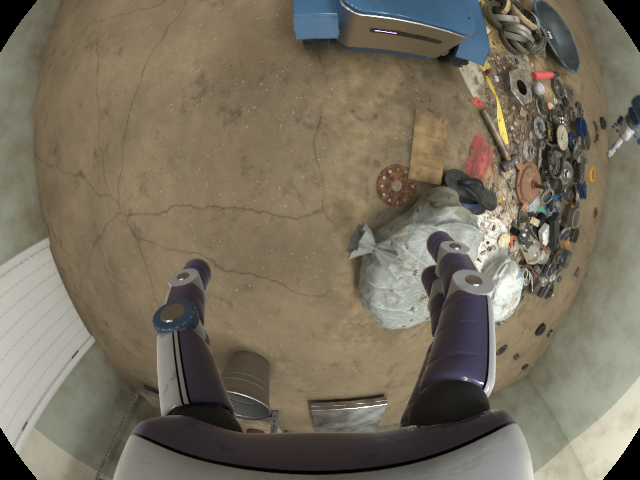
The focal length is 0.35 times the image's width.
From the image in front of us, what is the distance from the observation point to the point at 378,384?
41.05 inches

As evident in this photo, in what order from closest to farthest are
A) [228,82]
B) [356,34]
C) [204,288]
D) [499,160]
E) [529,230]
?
[204,288]
[356,34]
[228,82]
[499,160]
[529,230]

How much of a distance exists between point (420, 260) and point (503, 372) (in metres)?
1.74

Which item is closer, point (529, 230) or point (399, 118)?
point (399, 118)

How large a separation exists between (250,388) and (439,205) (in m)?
0.93

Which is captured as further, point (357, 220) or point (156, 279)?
point (156, 279)

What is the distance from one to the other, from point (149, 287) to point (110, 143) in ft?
2.15

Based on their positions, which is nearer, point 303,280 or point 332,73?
point 332,73

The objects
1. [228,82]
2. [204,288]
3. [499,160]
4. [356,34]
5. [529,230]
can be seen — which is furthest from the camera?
[529,230]

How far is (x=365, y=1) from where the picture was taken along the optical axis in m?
0.25

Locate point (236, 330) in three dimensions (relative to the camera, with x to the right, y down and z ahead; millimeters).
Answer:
(-363, 393, 870)

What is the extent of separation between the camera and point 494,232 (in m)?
0.72

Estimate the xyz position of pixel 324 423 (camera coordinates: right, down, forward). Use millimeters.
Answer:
(29, 1179, 1097)

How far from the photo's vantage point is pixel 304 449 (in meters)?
0.02

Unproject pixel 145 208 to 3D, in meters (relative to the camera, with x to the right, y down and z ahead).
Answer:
(-0.665, -0.120, 0.665)

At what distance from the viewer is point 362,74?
1.738 ft

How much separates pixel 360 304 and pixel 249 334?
492 mm

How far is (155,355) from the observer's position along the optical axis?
98.7 centimetres

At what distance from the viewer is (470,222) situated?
547 millimetres

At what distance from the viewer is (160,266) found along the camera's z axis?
755 mm

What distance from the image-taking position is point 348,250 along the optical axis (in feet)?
2.05

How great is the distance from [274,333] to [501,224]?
105.6 centimetres

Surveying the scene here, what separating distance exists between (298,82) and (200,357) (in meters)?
0.69
